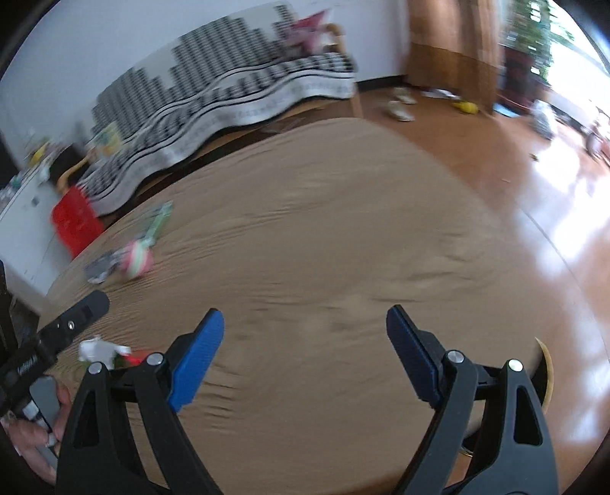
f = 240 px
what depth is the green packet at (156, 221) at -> Approx. 0.344 meters.
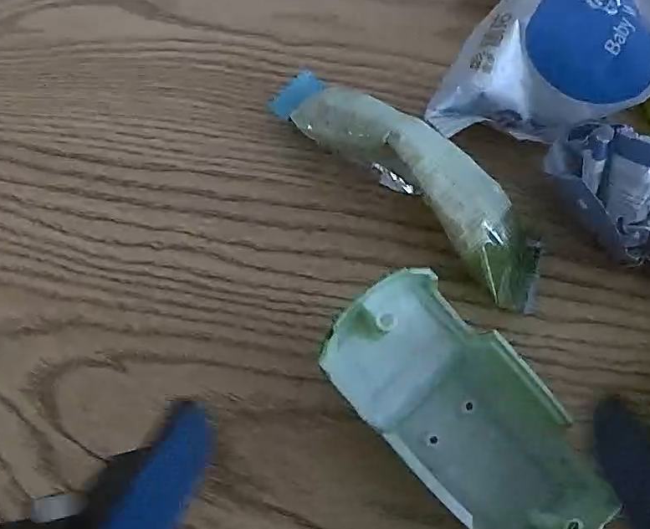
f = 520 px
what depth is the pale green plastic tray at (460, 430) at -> Approx. 0.115 meters.
